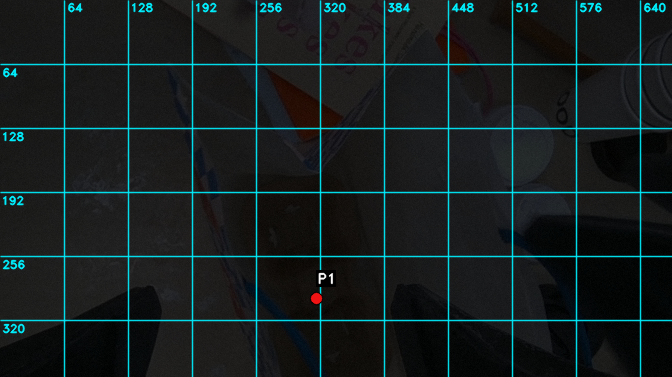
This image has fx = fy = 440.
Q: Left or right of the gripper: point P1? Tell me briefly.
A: Point P1? right.
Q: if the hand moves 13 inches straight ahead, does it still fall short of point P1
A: No.
